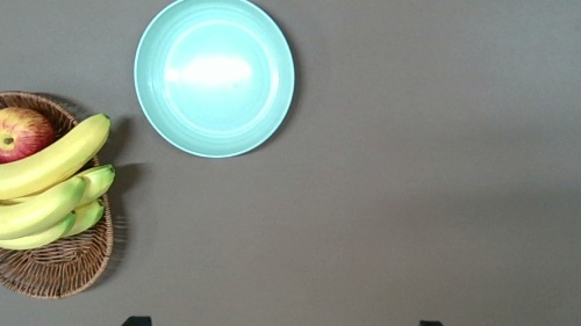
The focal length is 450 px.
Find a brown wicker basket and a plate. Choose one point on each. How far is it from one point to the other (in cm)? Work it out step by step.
Brown wicker basket: pixel (58, 269), depth ≈ 62.3 cm
Plate: pixel (213, 59), depth ≈ 56.3 cm
Difference in the image plane ≈ 35.9 cm
Depth difference = 62.3 - 56.3 = 6.0 cm
Distance = √(difference in the image plane² + depth difference²) = √(35.9² + 6.0²) = 36.4 cm
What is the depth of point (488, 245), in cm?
59.5
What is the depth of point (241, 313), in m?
0.635
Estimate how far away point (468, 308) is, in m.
0.613
